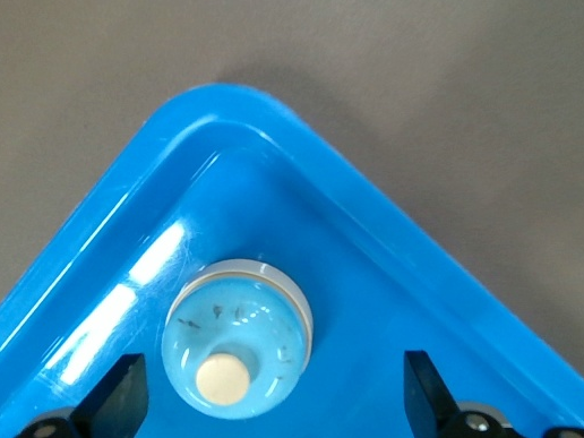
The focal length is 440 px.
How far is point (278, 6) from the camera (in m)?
0.178
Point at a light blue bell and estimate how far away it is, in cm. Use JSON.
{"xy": [237, 349], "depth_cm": 16.2}
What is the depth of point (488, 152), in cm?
18.6
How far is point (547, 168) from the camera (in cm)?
18.6
